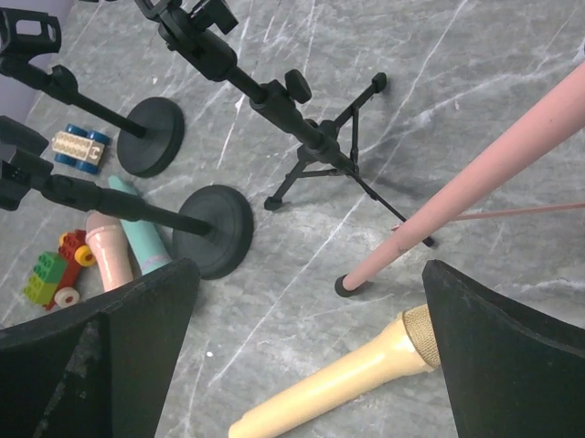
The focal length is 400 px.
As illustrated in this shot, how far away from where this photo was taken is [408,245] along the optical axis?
214 millimetres

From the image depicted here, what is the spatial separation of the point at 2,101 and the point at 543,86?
87.7cm

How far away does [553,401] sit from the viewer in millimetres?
62

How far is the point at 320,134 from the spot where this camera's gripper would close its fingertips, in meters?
0.182

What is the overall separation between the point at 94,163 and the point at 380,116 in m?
0.432

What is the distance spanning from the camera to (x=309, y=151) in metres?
0.320

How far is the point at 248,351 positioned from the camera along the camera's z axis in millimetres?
414

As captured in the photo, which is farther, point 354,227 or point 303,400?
point 354,227

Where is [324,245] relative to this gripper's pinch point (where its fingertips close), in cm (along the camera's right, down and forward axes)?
(2.6, 0.8, 24.5)

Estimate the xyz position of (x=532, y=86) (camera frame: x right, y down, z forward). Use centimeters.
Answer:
(20.6, -11.4, 32.3)

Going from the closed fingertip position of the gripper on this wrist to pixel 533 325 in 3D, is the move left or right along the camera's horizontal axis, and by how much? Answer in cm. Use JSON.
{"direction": "right", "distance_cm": 4.4}

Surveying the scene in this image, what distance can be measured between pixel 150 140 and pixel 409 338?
1.381 feet

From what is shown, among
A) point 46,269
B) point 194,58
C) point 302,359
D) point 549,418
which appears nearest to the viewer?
point 549,418

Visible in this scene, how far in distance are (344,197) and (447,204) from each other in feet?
0.750

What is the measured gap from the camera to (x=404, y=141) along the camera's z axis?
0.374 m

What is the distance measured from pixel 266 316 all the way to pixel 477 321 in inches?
13.13

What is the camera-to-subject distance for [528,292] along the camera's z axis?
0.293 meters

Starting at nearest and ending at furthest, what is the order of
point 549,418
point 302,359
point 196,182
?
point 549,418 < point 302,359 < point 196,182

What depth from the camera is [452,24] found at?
14.69 inches

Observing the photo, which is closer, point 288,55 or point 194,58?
point 194,58

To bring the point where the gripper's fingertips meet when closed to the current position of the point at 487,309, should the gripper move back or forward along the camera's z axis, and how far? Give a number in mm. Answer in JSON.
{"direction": "back", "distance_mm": 60}

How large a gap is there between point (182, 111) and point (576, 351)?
0.551 meters

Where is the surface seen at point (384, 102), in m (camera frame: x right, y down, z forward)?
(0.093, -0.118, 0.393)

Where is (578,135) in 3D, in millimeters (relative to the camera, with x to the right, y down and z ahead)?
(228, -67, 297)

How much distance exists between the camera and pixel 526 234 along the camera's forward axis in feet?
0.993

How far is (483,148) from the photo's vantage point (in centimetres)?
33.4

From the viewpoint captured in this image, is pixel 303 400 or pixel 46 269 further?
pixel 46 269
